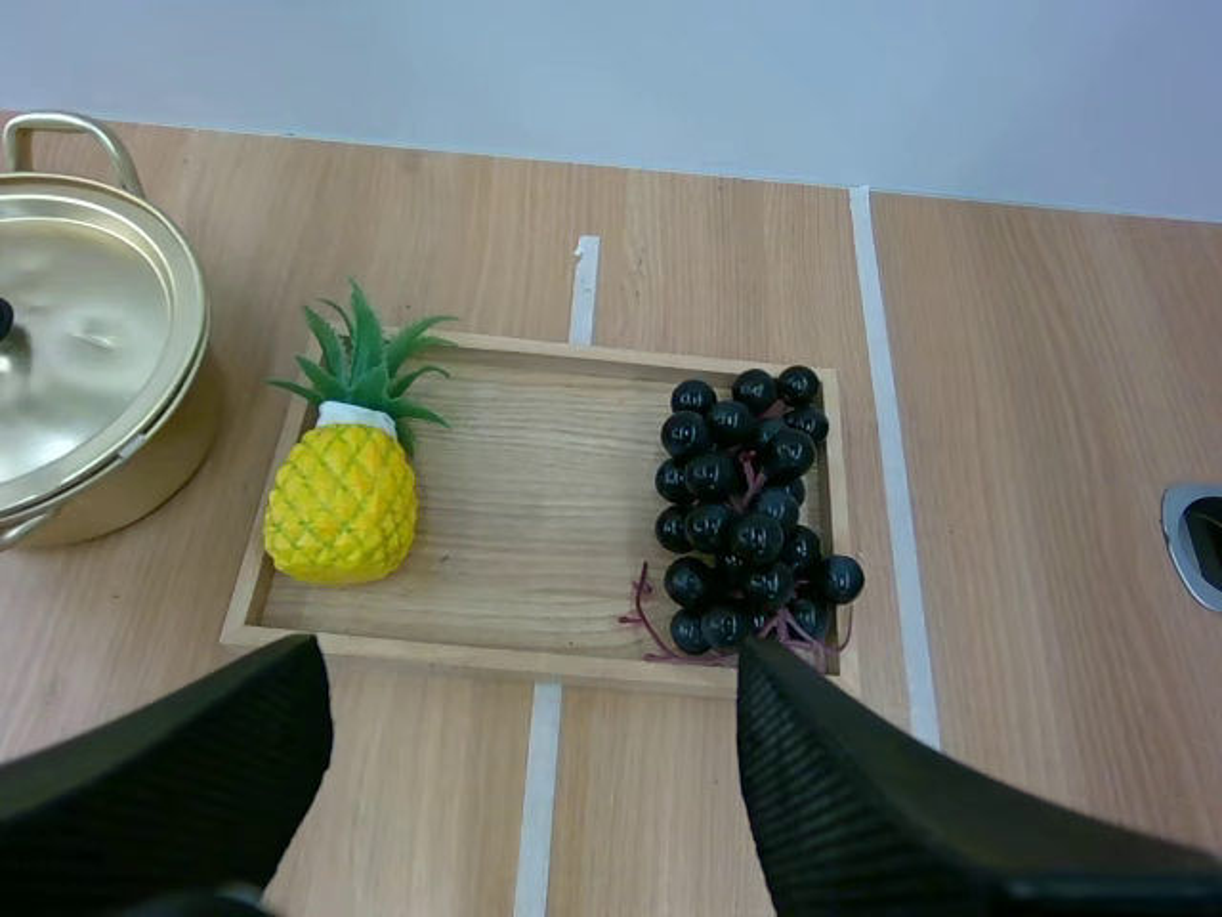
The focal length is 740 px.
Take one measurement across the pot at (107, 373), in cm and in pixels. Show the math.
Real span ~ 17.7 cm
Opposite edges: (109, 130), (109, 530)
Span in pixels = 530 - 130 = 400 px
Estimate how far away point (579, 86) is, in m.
0.404
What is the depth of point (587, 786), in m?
0.302
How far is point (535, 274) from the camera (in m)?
0.412
